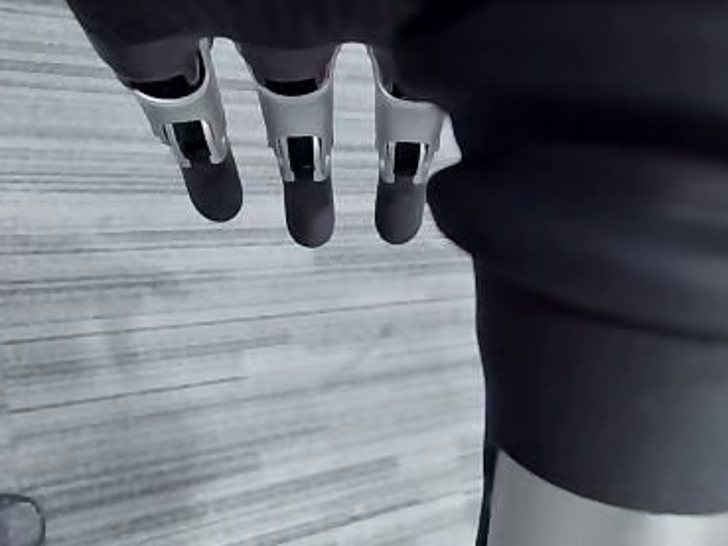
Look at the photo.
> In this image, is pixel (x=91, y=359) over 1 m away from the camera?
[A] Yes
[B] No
[B]
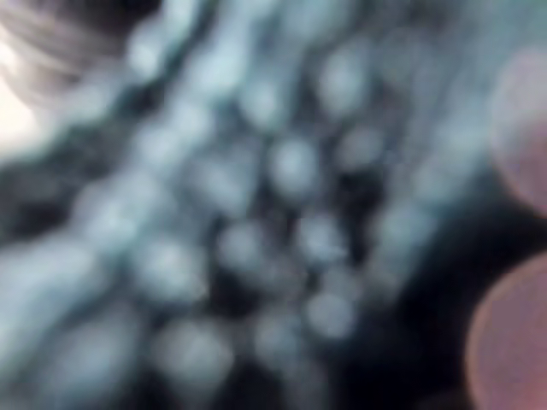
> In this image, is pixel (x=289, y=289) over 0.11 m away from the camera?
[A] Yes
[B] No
[B]
